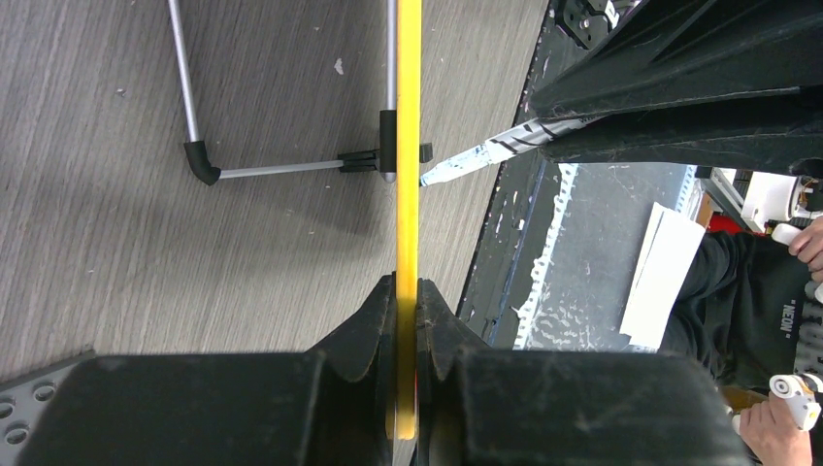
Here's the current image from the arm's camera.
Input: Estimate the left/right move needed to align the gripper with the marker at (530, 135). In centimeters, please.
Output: Just about 5 centimeters to the right.
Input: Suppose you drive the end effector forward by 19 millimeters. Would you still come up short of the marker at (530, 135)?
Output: yes
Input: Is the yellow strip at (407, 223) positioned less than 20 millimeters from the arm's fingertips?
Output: no
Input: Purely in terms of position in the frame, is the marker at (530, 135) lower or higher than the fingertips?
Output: The marker at (530, 135) is higher in the frame.
